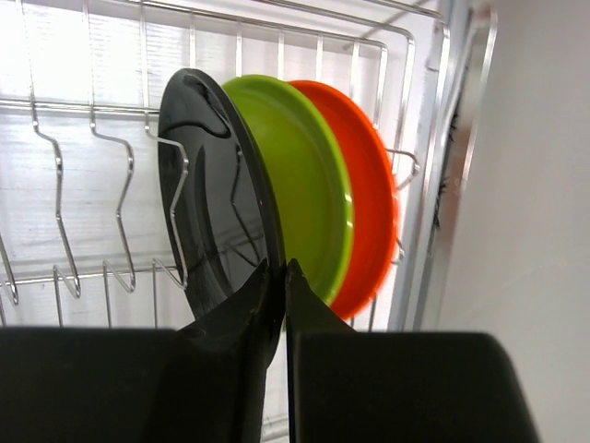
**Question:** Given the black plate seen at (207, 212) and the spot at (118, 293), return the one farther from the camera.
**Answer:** The spot at (118, 293)

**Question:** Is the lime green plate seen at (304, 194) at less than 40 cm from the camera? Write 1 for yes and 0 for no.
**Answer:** 1

